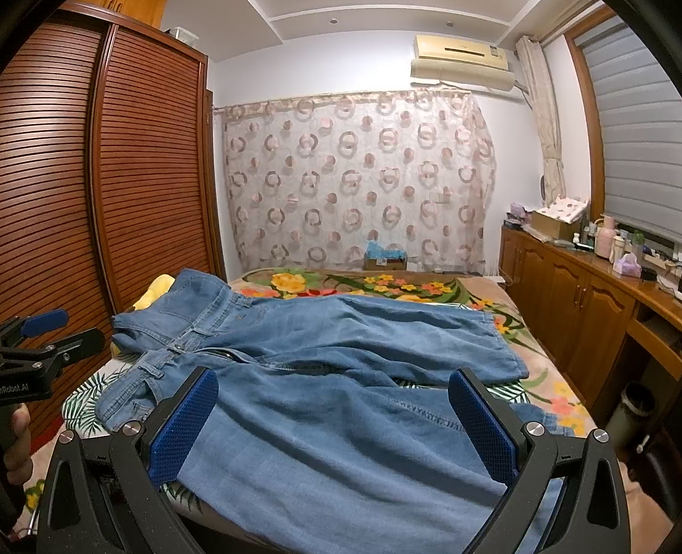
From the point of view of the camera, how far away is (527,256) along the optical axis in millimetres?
1627

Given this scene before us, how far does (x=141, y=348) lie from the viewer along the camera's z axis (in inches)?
12.57

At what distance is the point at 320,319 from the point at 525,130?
2419mm

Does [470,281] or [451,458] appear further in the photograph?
[470,281]

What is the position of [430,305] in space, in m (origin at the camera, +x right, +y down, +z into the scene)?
(0.151, 0.046, 0.454)

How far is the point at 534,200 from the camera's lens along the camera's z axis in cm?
188.0

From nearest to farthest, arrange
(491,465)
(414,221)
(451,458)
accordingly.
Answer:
(491,465) → (451,458) → (414,221)

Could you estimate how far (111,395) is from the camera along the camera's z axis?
23.1 centimetres

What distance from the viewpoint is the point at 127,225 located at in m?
0.83

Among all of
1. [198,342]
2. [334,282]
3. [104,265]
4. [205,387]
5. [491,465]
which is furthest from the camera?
[334,282]

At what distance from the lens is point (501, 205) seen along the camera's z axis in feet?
6.46

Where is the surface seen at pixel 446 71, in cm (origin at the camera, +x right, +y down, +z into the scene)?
(83.1, -160.3, 163.8)

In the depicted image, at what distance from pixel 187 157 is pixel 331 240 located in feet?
4.29

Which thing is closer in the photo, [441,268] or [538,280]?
[538,280]

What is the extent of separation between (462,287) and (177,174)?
1534 mm

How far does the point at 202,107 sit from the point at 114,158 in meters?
0.72

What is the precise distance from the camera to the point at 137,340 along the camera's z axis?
330 mm

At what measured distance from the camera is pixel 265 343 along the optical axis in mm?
350

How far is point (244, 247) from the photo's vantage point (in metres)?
2.35

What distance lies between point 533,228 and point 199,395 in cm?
211.8

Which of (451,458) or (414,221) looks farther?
(414,221)

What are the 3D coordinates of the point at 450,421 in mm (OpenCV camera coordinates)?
(104, 132, 223)

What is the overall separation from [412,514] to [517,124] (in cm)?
256.0
